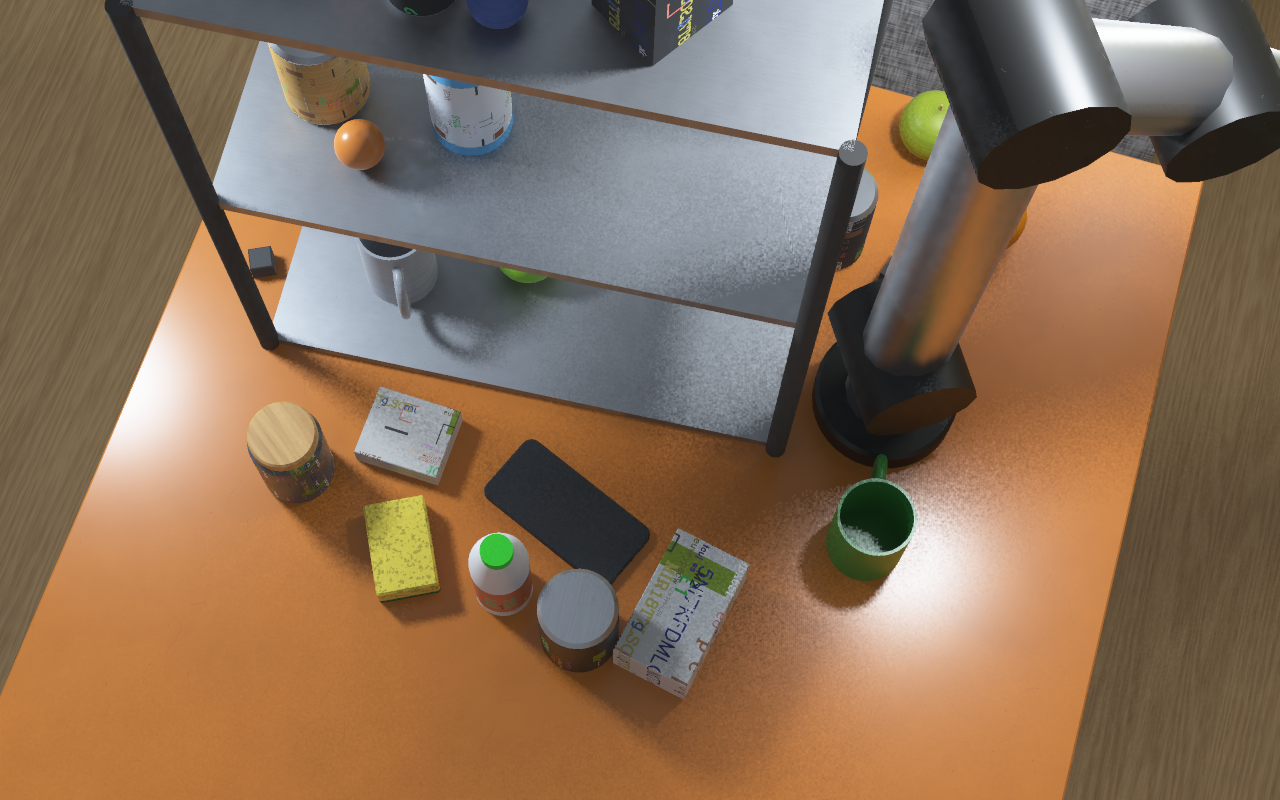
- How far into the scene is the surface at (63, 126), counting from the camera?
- roughly 9.9 ft
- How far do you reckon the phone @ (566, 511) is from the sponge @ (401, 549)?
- roughly 0.5 ft
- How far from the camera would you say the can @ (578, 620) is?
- roughly 5.6 ft
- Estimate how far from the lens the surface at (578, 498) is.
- roughly 6.1 ft
